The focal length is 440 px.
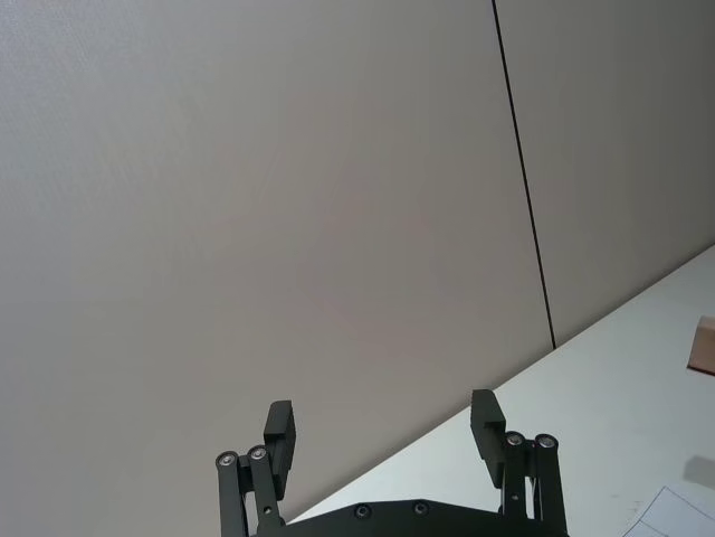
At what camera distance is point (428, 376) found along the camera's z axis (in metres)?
0.453

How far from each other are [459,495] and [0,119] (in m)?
0.429

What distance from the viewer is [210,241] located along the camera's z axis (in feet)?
1.110

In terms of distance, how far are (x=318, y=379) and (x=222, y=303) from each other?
0.369 feet

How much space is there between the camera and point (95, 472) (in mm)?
322

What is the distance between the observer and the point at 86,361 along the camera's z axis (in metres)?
0.310

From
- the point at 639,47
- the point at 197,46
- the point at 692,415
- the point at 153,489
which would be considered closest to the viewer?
the point at 197,46

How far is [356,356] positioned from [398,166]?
180 mm

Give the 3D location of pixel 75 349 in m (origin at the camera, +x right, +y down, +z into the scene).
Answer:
(-0.199, 0.061, 0.306)

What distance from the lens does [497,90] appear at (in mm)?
447

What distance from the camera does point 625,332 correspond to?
1.715 feet

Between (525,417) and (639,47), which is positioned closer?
(525,417)

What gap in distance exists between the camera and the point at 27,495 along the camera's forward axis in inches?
11.96

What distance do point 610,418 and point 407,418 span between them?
0.190m

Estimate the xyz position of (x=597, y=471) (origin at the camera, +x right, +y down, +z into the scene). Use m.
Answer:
(0.194, 0.171, 0.355)

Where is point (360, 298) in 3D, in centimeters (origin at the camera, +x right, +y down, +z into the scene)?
(0.1, 3.3, 40.5)

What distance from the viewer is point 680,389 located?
1.377 ft

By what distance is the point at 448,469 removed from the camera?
0.396m

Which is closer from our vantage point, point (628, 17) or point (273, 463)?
point (273, 463)

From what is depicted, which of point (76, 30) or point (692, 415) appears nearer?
point (76, 30)

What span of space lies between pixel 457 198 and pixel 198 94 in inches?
10.02

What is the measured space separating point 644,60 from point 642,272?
10.81 inches

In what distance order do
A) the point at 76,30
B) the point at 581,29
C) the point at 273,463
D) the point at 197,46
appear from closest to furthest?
1. the point at 273,463
2. the point at 76,30
3. the point at 197,46
4. the point at 581,29
